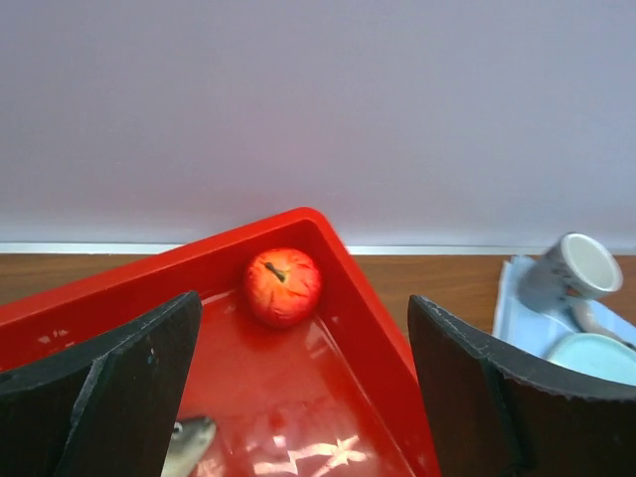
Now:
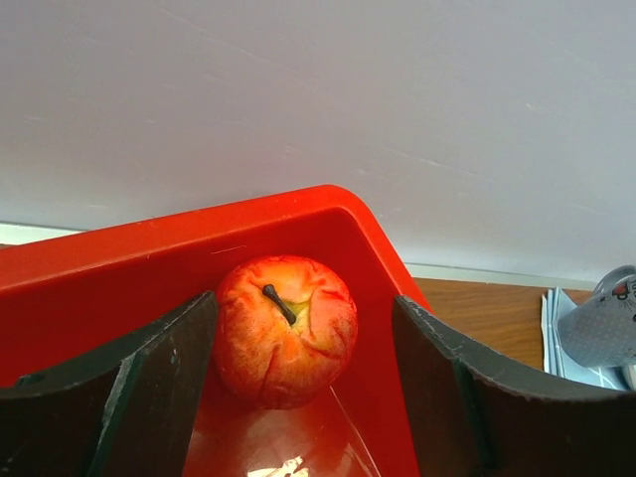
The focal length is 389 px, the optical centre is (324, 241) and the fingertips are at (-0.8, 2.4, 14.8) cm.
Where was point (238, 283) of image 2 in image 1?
[254, 263]
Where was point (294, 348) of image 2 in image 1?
[282, 292]
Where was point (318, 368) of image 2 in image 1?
[295, 301]
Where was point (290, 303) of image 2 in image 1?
[281, 271]
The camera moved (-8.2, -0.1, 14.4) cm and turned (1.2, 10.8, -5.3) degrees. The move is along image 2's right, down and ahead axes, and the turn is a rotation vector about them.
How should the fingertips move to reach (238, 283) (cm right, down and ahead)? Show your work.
Match in image 1: (254, 263)
Lens distortion: small
Corrected for the turn = (254, 263) rotated by (-1.2, -10.8, 5.3) degrees = (172, 262)
Disparity in x = 172 − 238 = -66 px
Pixels from centre = 172 − 324 = -152 px
Depth = (focal length × move right − pixels from centre × move ahead) / disparity = (389 × (-8.2) − (-152) × 14.4) / (-66) = (-3189.8 − (-2188.8)) / (-66) = -1001 / (-66) = 15.2 cm
Right of the camera = (x − centre x) × depth / focal length = (238 − 324) × 15.2 / 389 = -3.4 cm
Down from the camera = (y − centre y) × depth / focal length = (283 − 241) × 15.2 / 389 = 1.6 cm
Offset = (right, down, depth) − fingertips = (-3.4, 1.6, 15.2) − (-0.8, 2.4, 14.8) = (-2.6, -0.8, 0.4) cm
Is that point where the fingertips would close? maybe
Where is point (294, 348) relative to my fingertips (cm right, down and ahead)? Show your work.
Match in image 1: (282, 292)
Lens distortion: small
Corrected for the turn = (282, 292) rotated by (-1.2, -10.8, 5.3) degrees = (200, 295)
Disparity in x = 200 − 294 = -94 px
Pixels from centre = 200 − 324 = -124 px
Depth = (focal length × move right − pixels from centre × move ahead) / disparity = (389 × (-8.2) − (-124) × 14.4) / (-94) = (-3189.8 − (-1785.6)) / (-94) = -1404.2 / (-94) = 14.9 cm
Right of the camera = (x − centre x) × depth / focal length = (294 − 324) × 14.9 / 389 = -1.1 cm
Down from the camera = (y − centre y) × depth / focal length = (348 − 241) × 14.9 / 389 = 4.1 cm
Offset = (right, down, depth) − fingertips = (-1.1, 4.1, 14.9) − (-0.8, 2.4, 14.8) = (-0.3, 1.7, 0.1) cm
Is that point where the fingertips would close? maybe
